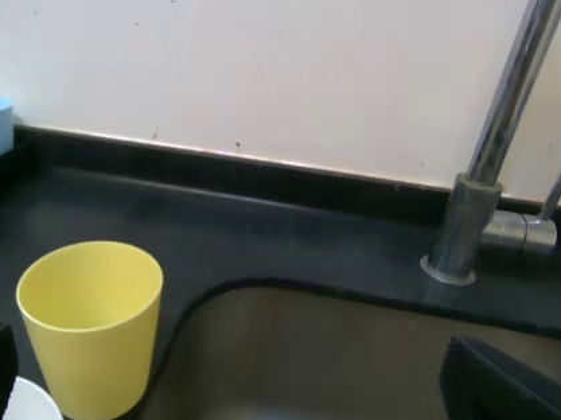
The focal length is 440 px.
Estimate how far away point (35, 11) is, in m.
0.480
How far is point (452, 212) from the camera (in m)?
0.371
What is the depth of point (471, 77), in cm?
42.3
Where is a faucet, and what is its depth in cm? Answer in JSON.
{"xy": [475, 224], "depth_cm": 36.1}
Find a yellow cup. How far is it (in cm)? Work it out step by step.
Location: (90, 288)
Opposite edges: (75, 246), (131, 407)
Size in the image = sqrt((131 - 75)**2 + (407 - 246)**2) = 170 px
True size ~ 9.7 cm
Depth = focal length * true size / size in the image = 440 * 9.7 / 170 = 25.1 cm
